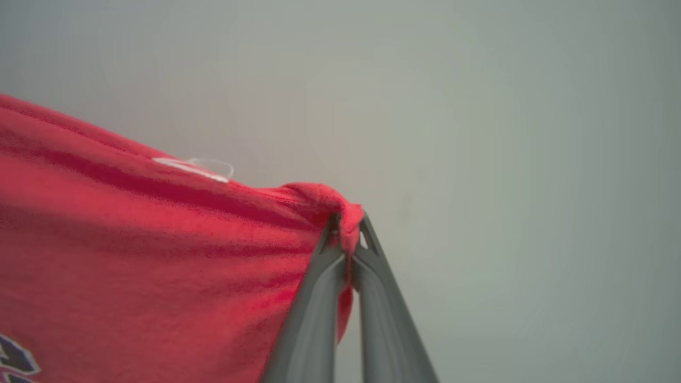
Give the depth of point x=629, y=282 relative to the camera. I need it in millimetres.
213 mm.
Give the depth of point x=240, y=89 relative to the camera. I need it in millimetres.
224 mm.
Give the depth of point x=481, y=158 relative to the camera. I need it in millimetres.
193 mm.
